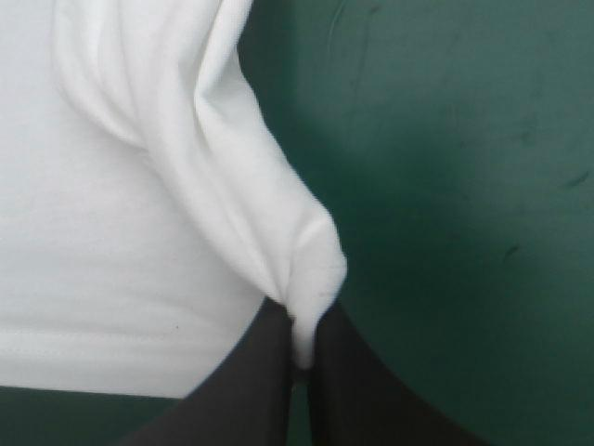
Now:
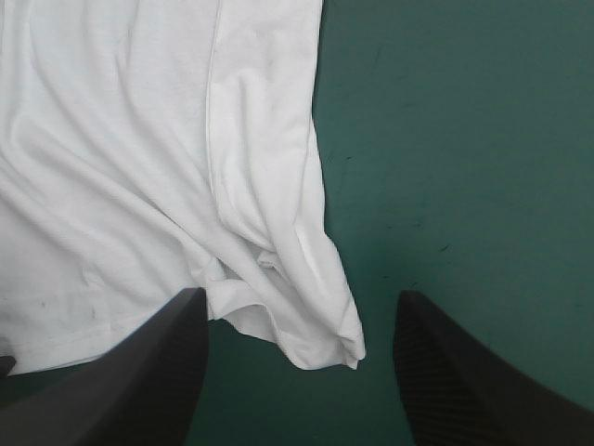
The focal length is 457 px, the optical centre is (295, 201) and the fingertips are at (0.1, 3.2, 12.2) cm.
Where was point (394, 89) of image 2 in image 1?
out of view
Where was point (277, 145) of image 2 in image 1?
out of view
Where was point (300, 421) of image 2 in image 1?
out of view
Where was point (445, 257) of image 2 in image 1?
[578, 198]
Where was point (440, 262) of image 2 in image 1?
[568, 207]
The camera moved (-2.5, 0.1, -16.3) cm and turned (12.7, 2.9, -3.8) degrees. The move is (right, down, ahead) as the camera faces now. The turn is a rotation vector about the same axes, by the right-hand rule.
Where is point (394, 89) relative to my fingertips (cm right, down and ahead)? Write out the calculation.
Match in image 1: out of view, so can't triangulate
Estimated depth ≈ 33.3 cm
Right of the camera = (x - centre x) × depth / focal length = (394 - 295) × 33.3 / 457 = 7.2 cm
Down from the camera = (y - centre y) × depth / focal length = (89 - 201) × 33.3 / 457 = -8.2 cm
Offset = (right, down, depth) - fingertips = (7.2, -8.2, 33.3) - (0.1, 3.2, 12.2) = (7.1, -11.4, 21.1) cm
Would closing now pinch that exact spot? no
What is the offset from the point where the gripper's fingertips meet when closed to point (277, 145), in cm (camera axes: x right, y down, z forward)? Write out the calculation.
Match in image 1: out of view, so can't triangulate
Estimated depth ≈ 33.2 cm
Right of the camera = (x - centre x) × depth / focal length = (277 - 295) × 33.2 / 457 = -1.3 cm
Down from the camera = (y - centre y) × depth / focal length = (145 - 201) × 33.2 / 457 = -4.1 cm
Offset = (right, down, depth) - fingertips = (-1.3, -4.1, 33.2) - (0.1, 3.2, 12.2) = (-1.4, -7.3, 21.0) cm
Would closing now pinch that exact spot? no
